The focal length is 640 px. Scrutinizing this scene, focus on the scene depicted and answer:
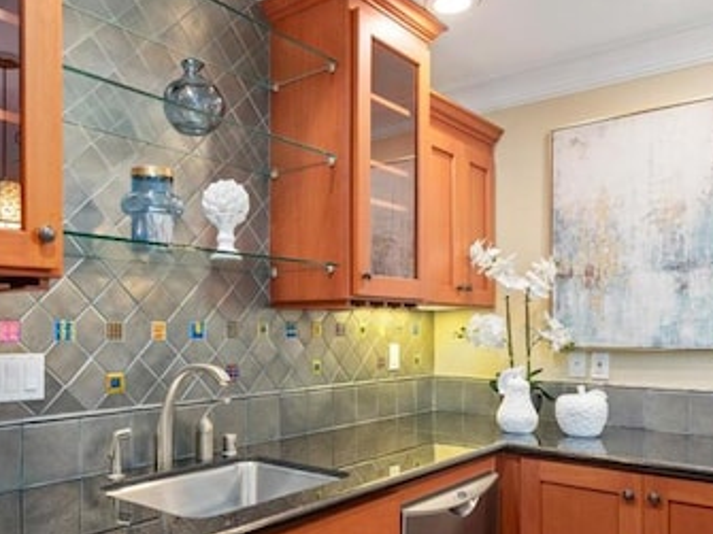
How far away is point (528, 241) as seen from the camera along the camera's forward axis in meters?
2.91

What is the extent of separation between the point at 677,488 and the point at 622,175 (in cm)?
127

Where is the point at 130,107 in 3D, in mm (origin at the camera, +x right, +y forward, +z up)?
(-635, 1814, 440)

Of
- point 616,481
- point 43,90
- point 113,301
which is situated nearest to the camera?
point 43,90

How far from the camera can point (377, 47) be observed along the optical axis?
87.1 inches

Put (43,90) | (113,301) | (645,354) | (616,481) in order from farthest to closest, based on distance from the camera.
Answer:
(645,354) > (616,481) > (113,301) > (43,90)

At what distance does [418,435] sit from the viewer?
2332 millimetres

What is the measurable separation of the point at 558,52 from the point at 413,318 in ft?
4.05

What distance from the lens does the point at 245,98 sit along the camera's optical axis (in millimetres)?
2203

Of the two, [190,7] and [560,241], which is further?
[560,241]

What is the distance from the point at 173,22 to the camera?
1975 millimetres

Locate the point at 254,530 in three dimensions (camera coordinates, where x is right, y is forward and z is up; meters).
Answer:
(-0.20, 1.22, -0.53)

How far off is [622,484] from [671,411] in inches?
25.5

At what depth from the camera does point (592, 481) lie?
206cm

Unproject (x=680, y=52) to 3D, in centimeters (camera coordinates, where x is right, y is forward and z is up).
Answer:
(121, 266, 79)

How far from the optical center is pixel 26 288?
125 centimetres

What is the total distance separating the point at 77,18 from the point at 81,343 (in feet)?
2.79

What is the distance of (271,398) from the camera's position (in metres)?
2.14

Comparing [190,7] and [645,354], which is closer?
[190,7]

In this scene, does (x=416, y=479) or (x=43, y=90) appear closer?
(x=43, y=90)

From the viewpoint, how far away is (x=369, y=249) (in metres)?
2.12

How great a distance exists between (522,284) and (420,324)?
23.5 inches

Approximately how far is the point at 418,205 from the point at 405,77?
44cm
